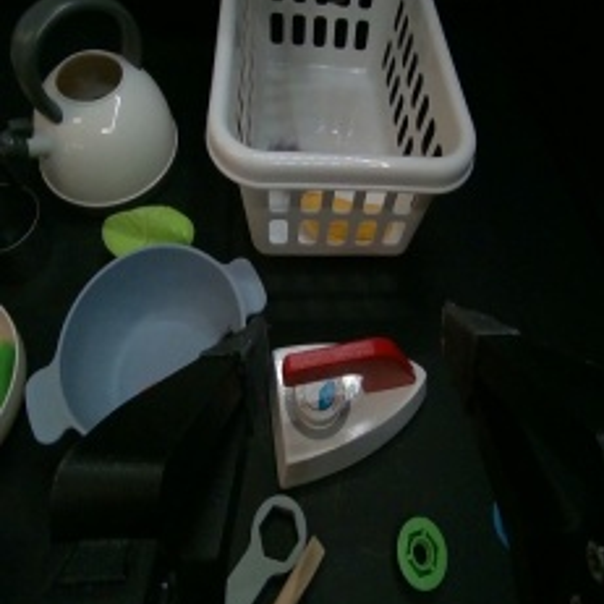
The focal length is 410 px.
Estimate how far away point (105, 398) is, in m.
0.28
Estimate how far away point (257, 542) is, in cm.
25.6
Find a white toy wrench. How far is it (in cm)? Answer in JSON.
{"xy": [265, 566], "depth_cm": 25.0}
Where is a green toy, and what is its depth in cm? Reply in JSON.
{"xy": [145, 223], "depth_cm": 33.5}
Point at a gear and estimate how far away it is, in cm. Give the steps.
Location: (427, 553)
Edges: (396, 554), (445, 554)
Size in the image = 445 − 396 = 49 px
True size ≈ 3.3 cm
Distance = focal length × true size / size in the image = 410 × 3.3 / 49 = 27.6 cm
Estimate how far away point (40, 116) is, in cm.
32.5
